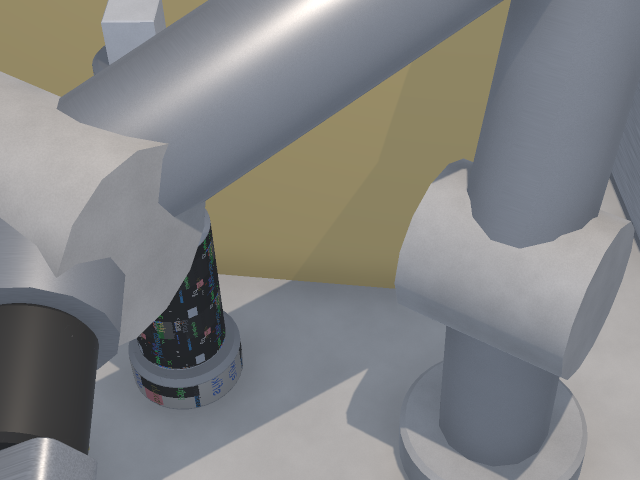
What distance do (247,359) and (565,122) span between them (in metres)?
0.372

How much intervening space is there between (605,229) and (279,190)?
1.005ft

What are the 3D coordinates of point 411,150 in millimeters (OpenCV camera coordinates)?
(67, -66, 781)

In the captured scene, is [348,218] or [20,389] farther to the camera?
[348,218]

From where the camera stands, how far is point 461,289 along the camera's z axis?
60.5cm

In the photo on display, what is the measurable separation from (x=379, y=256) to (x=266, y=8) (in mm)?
417

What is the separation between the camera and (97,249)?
44.7cm

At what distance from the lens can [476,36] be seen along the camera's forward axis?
0.706 metres

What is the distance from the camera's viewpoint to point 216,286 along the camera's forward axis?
0.756 metres

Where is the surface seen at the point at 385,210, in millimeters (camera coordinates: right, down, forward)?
(51, -23, 826)

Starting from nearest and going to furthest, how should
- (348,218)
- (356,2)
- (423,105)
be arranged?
(356,2)
(423,105)
(348,218)

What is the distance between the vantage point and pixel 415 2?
1.556 feet

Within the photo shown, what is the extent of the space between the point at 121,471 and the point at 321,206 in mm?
250

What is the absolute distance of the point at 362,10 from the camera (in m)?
0.469

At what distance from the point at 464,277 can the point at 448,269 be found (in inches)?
0.41

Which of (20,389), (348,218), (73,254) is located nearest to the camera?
(20,389)

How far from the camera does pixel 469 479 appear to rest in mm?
710

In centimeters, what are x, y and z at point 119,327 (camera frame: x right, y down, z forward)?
(-8.6, 3.7, 45.4)

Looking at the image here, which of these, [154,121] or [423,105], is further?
[423,105]

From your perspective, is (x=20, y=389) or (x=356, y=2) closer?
(x=20, y=389)

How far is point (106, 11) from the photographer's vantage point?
0.608 m

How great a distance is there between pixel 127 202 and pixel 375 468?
1.231ft

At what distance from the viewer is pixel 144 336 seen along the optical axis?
2.511 feet
